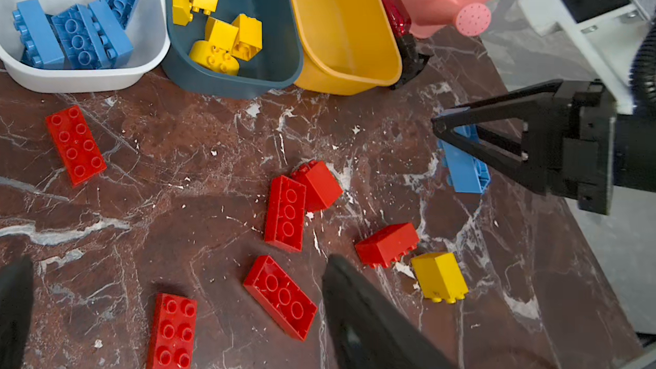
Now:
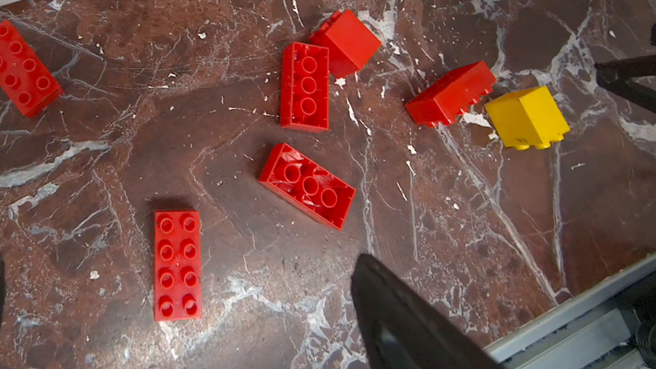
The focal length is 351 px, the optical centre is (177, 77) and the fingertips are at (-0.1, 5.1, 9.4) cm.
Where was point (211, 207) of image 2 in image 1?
[203, 300]
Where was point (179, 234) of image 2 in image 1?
[179, 317]
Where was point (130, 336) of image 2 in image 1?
out of view
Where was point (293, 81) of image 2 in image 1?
[278, 206]
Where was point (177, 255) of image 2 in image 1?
[175, 336]
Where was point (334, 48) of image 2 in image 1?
[310, 187]
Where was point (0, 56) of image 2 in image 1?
[68, 133]
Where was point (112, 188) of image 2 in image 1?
[126, 265]
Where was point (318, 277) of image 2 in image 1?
out of view
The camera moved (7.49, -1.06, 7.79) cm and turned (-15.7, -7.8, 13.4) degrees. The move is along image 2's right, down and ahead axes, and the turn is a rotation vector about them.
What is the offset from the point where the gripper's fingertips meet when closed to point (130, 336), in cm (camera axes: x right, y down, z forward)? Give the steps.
Same point in image 1: out of view, so can't triangulate
Depth by eye ≈ 24.2 cm
Right of the camera ≈ -3.2 cm
Down from the camera ≈ 16.8 cm
Offset = (right, down, depth) - fingertips = (-3.2, 16.8, 24.2) - (-0.1, 5.1, 9.4) = (-3.1, 11.7, 14.8) cm
Would the fingertips close on that exact spot? no
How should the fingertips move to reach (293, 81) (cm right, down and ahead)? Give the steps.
Same point in image 1: (278, 206)
Lens distortion: small
With the camera's turn undone = (278, 206) rotated by (15.7, 7.8, -13.4) degrees = (342, 77)
Shift in x = 342 - 293 = 49 px
Pixels from centre = 342 - 177 = 165 px
Depth = (focal length * move right - pixels from centre * move ahead) / shift = (351 * 7.49 - 165 * 7.79) / 49 = (2628.99 - 1285.35) / 49 = 1343.64 / 49 = 27.4 cm
Right of the camera = (x - centre x) * depth / focal length = (293 - 177) * 27.4 / 351 = 9.1 cm
Down from the camera = (y - centre y) * depth / focal length = (81 - 77) * 27.4 / 351 = 0.3 cm
Offset = (right, down, depth) - fingertips = (9.1, 0.3, 27.4) - (-0.1, 5.1, 9.4) = (9.2, -4.8, 18.0) cm
Would the fingertips close on that exact spot? no
